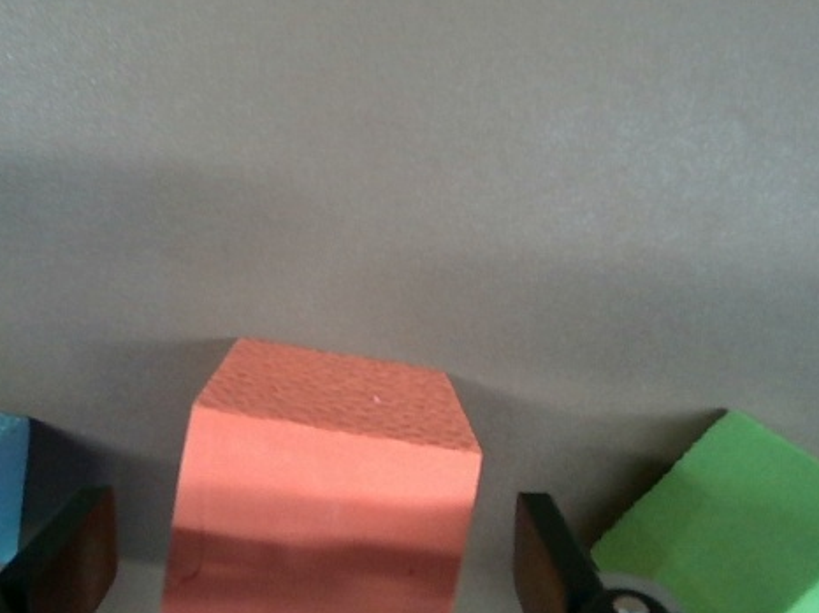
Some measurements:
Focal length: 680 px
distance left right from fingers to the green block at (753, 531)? 0.105 m to the right, roughly.
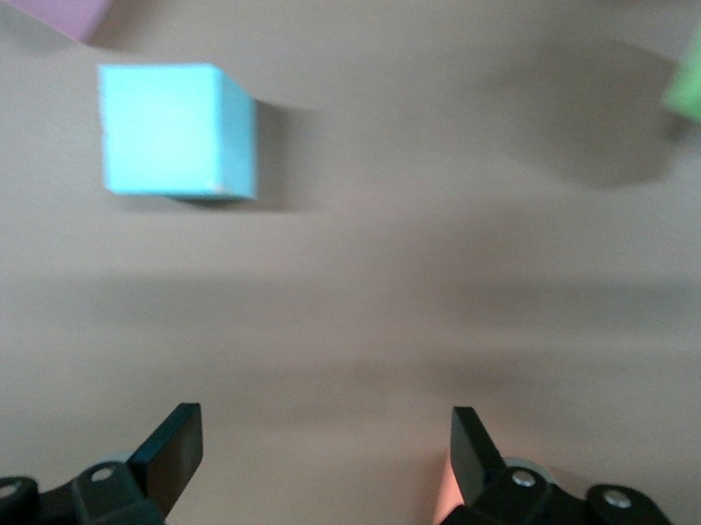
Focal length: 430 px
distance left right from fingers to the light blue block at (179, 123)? 0.077 m to the left, roughly.
